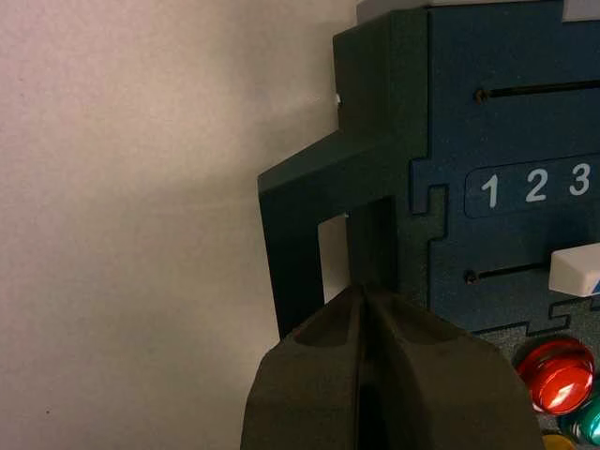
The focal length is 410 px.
The camera sees the point at 583,320 at a depth of 12.4 cm.
Looking at the point at 389,215 and the point at 202,60, the one further back is the point at 202,60.
Along the camera's viewing axis, the point at 209,52 is 13.3 cm out.
From the viewpoint of this photo, the point at 3,47 is 12.8 cm away.
The distance between the camera and the point at 202,187 comes out to 14.9 cm.
